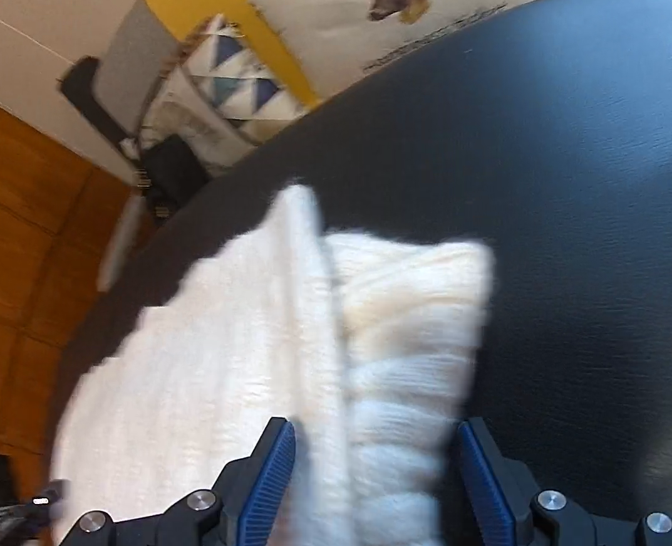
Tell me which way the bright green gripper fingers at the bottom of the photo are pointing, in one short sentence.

The gripper fingers aren't bright green; they are black and blue, and they point upward.

For this image, determine the depth of the spot at pixel <444, 220>. Answer in a sentence.

Relative to the camera, the spot at pixel <444, 220> sits at a depth of 159 mm.

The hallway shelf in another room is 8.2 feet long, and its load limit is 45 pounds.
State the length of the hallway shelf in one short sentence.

The hallway shelf is 8.2 feet long.

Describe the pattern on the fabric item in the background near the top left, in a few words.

Triangles in blue and white

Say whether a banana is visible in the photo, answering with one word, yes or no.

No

Please report the distance between the lens and the spot at pixel <52, 252>. Answer in a sentence.

The spot at pixel <52, 252> lies at roughly 1193 mm from the camera.

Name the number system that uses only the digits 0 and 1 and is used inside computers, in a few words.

The binary number system

